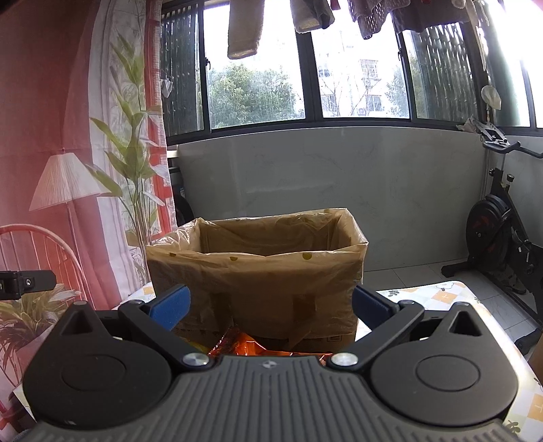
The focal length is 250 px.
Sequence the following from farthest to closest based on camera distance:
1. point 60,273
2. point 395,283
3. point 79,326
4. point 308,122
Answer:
1. point 308,122
2. point 395,283
3. point 60,273
4. point 79,326

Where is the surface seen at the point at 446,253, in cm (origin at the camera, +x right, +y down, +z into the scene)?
(136.1, 21.8, 158.4)

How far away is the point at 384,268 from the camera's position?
5.458 ft

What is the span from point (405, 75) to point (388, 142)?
1.977ft

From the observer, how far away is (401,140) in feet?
4.66

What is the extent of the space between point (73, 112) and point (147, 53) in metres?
0.45

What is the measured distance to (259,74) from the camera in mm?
1527

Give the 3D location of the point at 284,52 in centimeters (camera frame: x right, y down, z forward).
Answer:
(10.9, -119.8, 146.8)

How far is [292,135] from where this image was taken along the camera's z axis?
148.6 cm

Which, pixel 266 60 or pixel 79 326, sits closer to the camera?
pixel 79 326

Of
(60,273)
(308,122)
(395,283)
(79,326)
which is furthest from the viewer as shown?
(308,122)

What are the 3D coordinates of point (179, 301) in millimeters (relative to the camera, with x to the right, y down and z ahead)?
(-43, 36, 112)

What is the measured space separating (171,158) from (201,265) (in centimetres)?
137.1

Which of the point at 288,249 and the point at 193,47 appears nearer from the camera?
the point at 288,249

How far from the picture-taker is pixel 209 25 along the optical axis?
142.0 centimetres

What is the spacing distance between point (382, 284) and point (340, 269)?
1.39 metres

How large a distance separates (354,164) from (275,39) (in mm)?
1052

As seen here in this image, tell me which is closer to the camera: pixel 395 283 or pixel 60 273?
pixel 60 273

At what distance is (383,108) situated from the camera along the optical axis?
151.6cm

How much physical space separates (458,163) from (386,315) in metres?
1.91

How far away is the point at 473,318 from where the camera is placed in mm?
62

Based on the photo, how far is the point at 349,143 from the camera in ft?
4.80

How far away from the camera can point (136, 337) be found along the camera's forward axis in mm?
70
